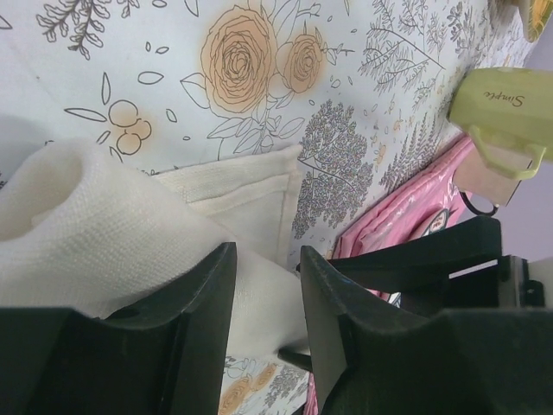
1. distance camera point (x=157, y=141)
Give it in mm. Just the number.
118
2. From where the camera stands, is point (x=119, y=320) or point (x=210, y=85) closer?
point (x=119, y=320)
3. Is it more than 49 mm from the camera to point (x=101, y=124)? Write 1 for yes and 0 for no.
1
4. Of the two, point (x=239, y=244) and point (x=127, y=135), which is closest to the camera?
point (x=127, y=135)
